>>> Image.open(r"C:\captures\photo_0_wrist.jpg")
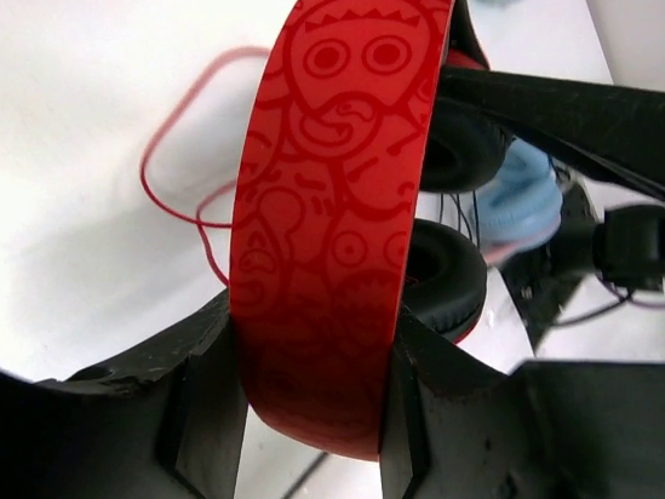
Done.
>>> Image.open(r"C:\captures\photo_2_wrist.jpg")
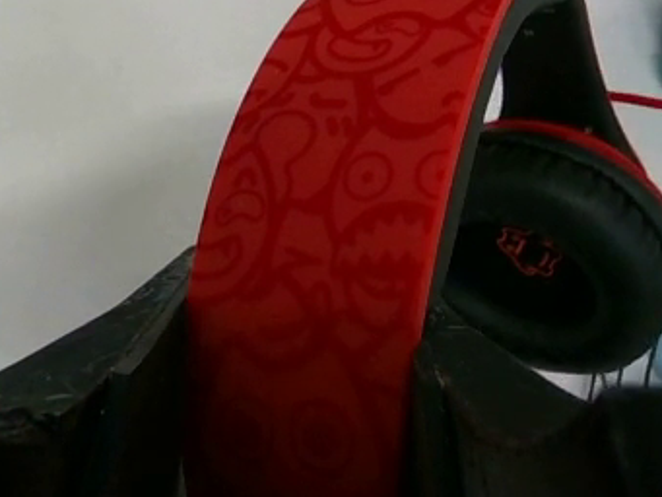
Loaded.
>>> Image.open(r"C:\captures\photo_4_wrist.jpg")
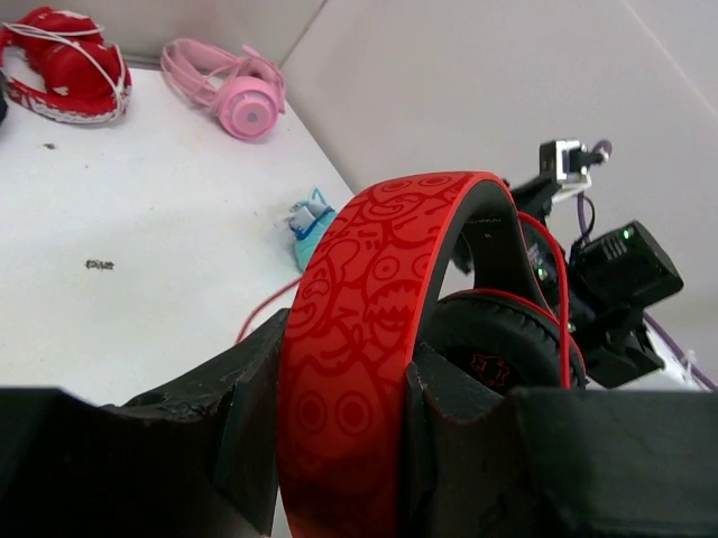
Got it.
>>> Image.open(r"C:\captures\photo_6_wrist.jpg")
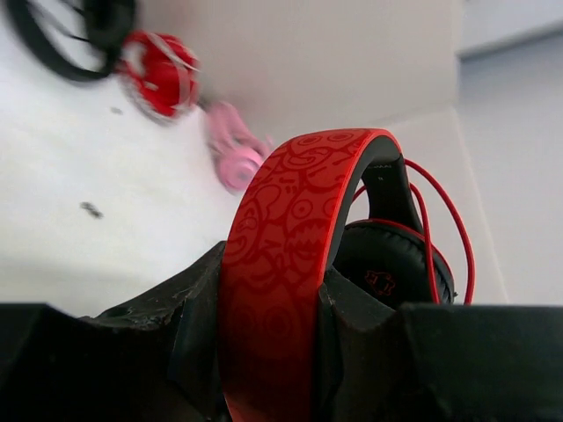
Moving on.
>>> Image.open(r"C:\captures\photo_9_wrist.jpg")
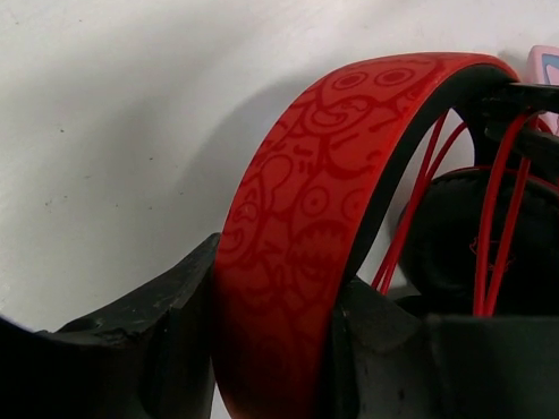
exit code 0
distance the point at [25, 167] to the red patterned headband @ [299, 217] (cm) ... 10.4
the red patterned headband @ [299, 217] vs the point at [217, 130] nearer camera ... red patterned headband @ [299, 217]
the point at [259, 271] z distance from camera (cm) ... 10.2
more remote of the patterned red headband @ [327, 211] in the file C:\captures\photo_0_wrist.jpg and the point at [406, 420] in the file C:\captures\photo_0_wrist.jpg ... patterned red headband @ [327, 211] in the file C:\captures\photo_0_wrist.jpg
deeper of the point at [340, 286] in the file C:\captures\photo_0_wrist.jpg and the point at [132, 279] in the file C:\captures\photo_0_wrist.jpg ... point at [132, 279] in the file C:\captures\photo_0_wrist.jpg
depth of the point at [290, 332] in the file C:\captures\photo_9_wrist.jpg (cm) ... 9.5
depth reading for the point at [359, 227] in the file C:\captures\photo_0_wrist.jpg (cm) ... 9.5
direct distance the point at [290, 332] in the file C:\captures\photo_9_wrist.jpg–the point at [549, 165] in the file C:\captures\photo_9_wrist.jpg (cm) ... 9.2
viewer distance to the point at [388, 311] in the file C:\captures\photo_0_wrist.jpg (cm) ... 9.7
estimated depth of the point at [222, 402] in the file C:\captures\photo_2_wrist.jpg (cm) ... 10.6
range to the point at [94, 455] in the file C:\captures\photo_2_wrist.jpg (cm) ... 7.3
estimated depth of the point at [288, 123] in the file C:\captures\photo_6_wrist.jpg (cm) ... 91.2
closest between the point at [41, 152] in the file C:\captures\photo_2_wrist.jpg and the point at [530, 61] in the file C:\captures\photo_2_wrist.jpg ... point at [530, 61] in the file C:\captures\photo_2_wrist.jpg
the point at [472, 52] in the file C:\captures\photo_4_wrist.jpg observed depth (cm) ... 74.9
